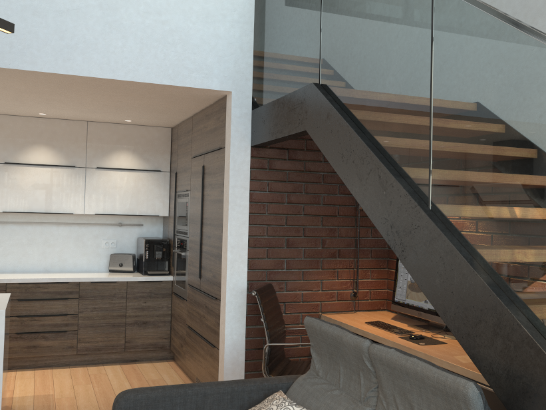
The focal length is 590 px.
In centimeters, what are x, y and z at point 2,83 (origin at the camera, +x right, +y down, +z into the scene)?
(-196, -88, 423)

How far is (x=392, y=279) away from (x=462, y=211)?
259cm

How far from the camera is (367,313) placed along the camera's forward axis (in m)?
4.67

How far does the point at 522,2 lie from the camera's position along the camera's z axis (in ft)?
11.6

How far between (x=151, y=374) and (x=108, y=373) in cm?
40

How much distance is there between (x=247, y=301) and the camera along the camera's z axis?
436cm

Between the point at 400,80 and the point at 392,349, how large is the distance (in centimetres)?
118

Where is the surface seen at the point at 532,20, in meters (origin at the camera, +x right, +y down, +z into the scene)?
(1.52, -1.08, 3.46)

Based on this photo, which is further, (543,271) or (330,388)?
(330,388)

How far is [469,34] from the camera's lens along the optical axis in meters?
2.24

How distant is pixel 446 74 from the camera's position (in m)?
2.36

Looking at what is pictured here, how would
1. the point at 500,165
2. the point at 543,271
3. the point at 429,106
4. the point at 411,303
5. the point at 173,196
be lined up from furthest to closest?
1. the point at 173,196
2. the point at 411,303
3. the point at 429,106
4. the point at 500,165
5. the point at 543,271

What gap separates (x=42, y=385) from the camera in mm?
5004

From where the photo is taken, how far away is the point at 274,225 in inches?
175

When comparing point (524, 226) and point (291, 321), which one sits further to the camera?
point (291, 321)

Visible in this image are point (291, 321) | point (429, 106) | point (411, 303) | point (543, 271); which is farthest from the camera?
point (291, 321)

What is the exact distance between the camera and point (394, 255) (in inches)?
186

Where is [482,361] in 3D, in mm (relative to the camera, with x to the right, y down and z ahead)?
(725, 540, 2069)

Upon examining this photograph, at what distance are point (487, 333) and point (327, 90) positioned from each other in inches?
67.9

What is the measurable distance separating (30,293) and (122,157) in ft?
5.24

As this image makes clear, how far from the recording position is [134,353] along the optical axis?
19.3 ft

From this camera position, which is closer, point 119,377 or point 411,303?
point 411,303

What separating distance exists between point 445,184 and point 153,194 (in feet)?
14.1
